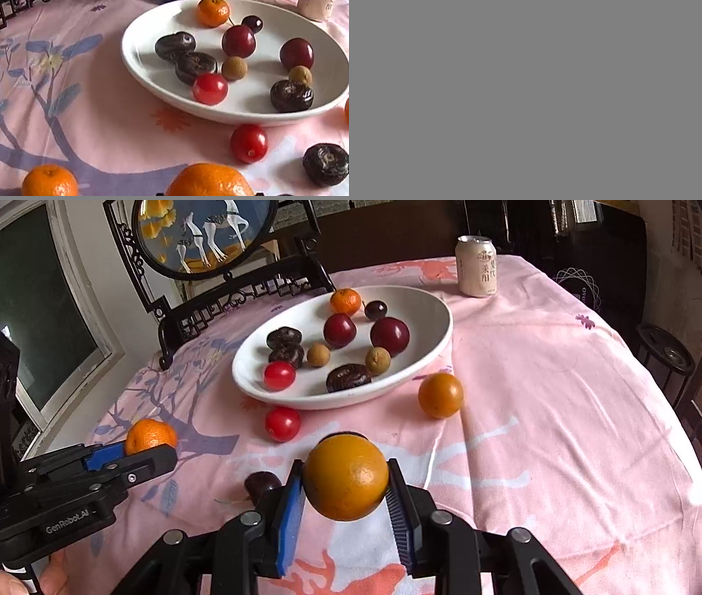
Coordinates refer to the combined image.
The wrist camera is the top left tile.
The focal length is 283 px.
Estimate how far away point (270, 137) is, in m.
0.246
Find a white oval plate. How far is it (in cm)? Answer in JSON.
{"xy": [337, 66], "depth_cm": 29.6}
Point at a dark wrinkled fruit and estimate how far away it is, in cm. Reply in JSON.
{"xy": [326, 164], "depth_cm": 20.8}
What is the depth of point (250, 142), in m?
0.213
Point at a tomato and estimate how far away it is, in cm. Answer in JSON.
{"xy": [249, 143], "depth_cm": 21.3}
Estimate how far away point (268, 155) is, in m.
0.233
